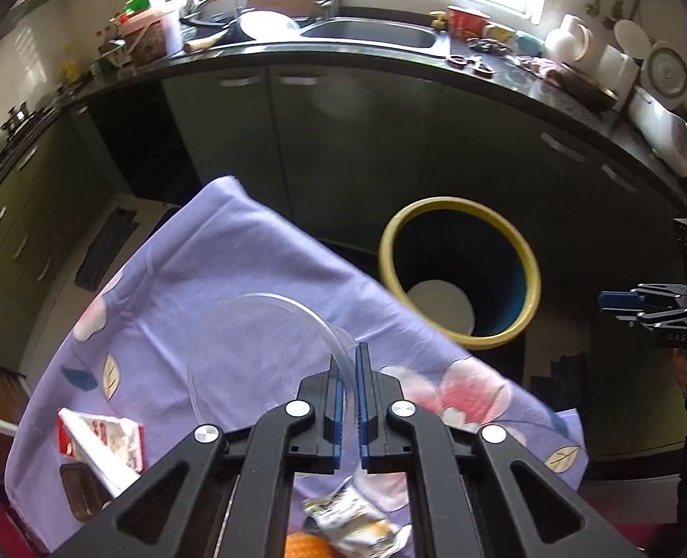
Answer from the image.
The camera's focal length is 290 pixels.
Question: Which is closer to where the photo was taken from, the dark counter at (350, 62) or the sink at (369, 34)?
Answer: the dark counter

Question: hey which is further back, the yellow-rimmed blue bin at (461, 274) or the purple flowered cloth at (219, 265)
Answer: The yellow-rimmed blue bin, by depth.

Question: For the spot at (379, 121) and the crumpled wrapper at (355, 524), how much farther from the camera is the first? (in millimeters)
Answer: Estimated 447 mm.

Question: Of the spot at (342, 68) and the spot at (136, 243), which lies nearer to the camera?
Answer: The spot at (342, 68), by the look of it.

